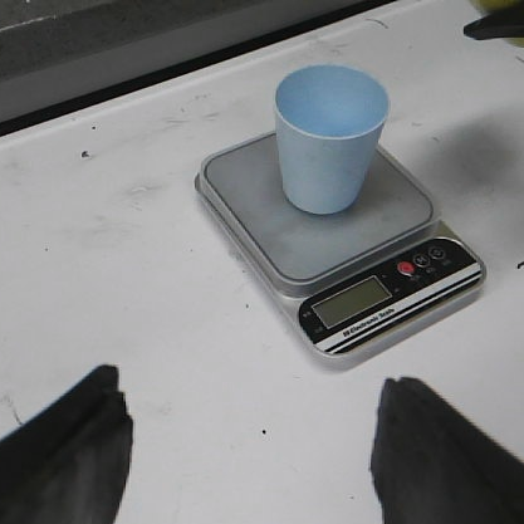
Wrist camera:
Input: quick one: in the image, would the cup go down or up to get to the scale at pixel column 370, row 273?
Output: down
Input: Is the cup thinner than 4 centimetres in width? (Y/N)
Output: N
